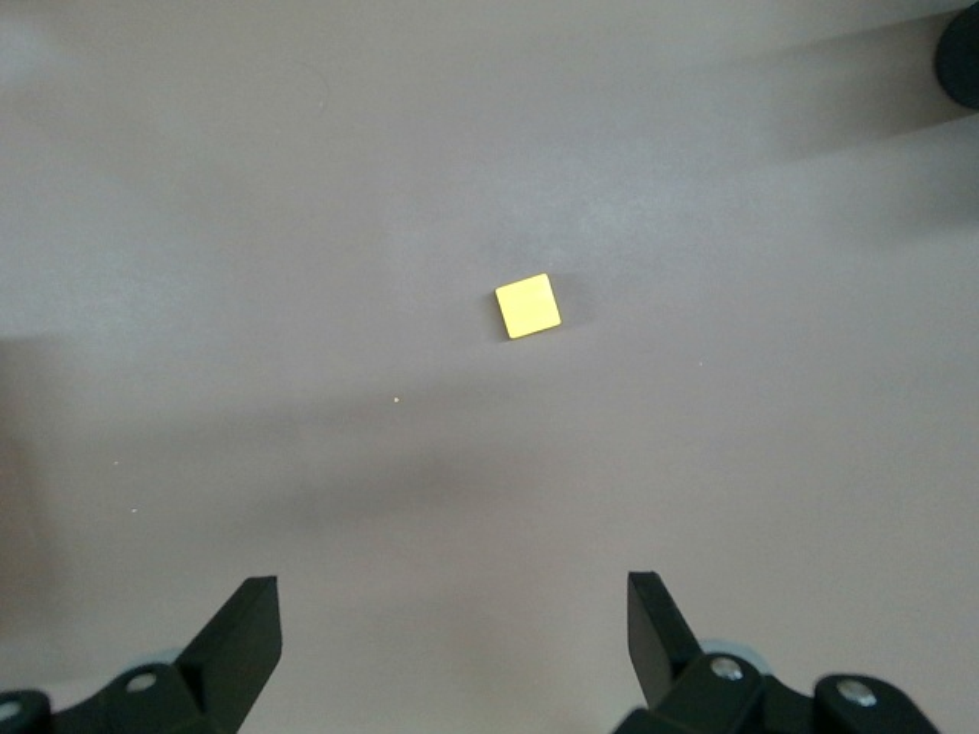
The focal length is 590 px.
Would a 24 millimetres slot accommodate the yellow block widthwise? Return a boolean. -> false
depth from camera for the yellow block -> As far as I can tell, the yellow block is 556 millimetres from the camera.
